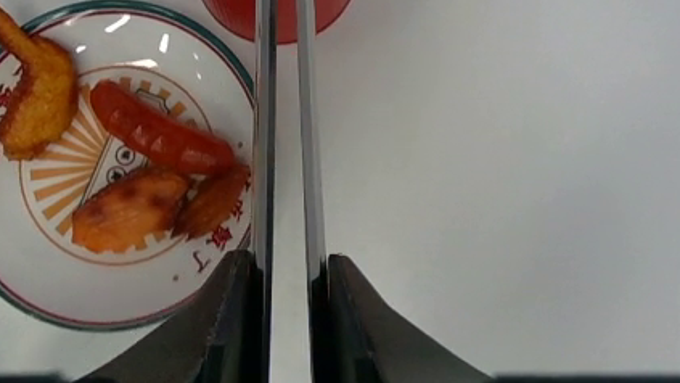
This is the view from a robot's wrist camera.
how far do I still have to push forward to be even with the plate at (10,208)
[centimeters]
about 15.8 cm
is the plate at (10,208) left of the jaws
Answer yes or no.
yes
